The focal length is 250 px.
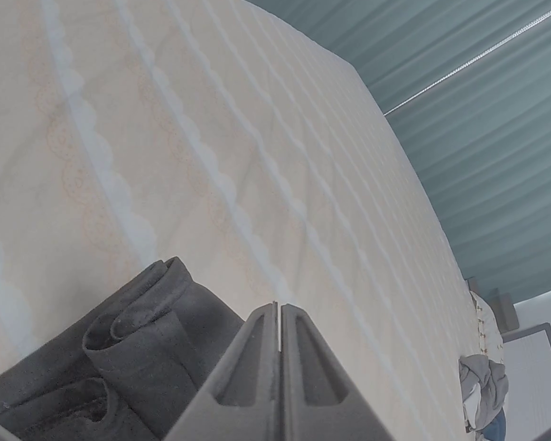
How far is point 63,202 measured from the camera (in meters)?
0.106

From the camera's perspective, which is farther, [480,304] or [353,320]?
[480,304]

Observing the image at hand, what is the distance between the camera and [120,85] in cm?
14.8

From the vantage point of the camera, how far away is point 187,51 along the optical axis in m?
0.215

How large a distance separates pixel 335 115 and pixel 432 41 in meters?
1.231

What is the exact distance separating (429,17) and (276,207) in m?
1.607

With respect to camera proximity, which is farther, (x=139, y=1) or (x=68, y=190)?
(x=139, y=1)

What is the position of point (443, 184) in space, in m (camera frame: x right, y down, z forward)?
(1.057, -0.199, 1.357)

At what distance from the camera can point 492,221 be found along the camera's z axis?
1289 millimetres

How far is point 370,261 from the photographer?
13.51 inches

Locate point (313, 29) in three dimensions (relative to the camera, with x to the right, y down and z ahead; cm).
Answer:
(26.3, -128.2, 135.4)

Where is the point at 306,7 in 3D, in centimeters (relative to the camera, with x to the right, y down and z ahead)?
(21.6, -144.0, 129.7)

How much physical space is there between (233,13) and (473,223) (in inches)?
69.42

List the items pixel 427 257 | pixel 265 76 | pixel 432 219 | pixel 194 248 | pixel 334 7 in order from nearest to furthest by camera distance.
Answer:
pixel 194 248, pixel 265 76, pixel 427 257, pixel 432 219, pixel 334 7

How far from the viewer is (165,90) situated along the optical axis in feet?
0.586

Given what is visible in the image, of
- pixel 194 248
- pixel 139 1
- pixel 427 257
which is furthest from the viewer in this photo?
pixel 427 257

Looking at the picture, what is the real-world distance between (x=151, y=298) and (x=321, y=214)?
0.213m

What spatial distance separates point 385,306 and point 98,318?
1.121 ft

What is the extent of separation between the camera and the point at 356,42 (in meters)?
1.254

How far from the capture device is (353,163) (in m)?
0.439

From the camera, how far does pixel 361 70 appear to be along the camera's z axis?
1.323m

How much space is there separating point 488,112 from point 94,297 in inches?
68.19

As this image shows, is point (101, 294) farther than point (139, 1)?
No
